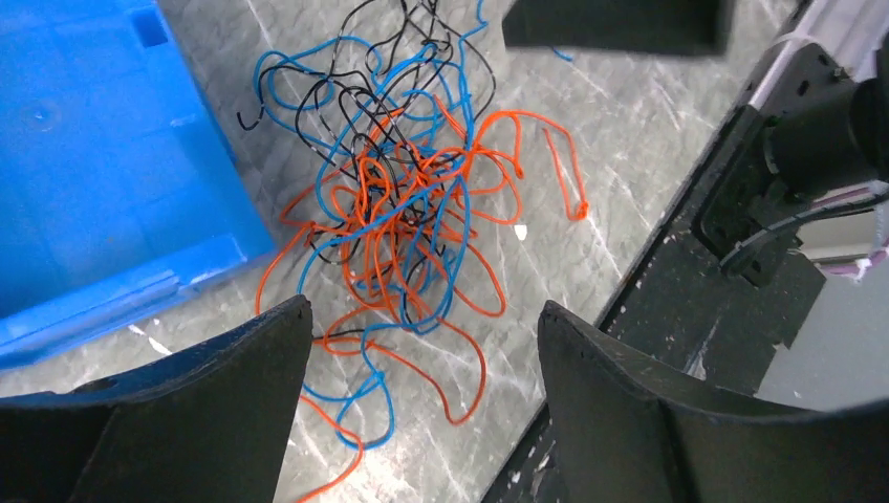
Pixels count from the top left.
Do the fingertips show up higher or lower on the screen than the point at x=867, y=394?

Higher

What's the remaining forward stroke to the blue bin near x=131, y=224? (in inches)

Approx. 2.7 inches

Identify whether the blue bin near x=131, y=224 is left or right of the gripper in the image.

Left

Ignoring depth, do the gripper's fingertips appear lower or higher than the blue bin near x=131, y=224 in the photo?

Lower

